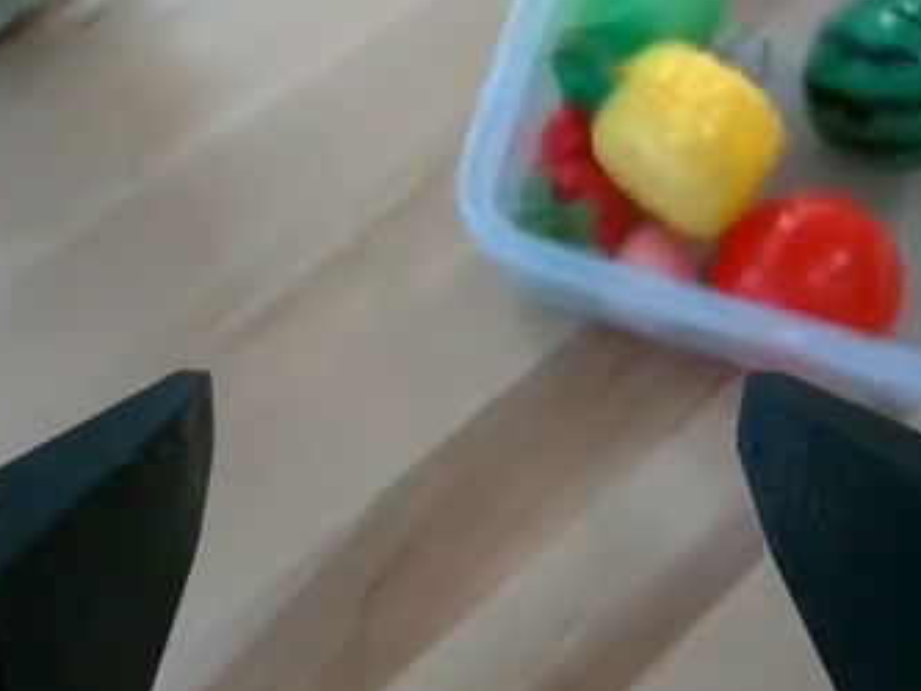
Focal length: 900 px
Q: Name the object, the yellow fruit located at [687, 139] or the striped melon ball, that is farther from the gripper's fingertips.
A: striped melon ball
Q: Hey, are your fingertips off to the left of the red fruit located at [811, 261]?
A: yes
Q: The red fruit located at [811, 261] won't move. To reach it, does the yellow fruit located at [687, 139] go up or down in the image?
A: down
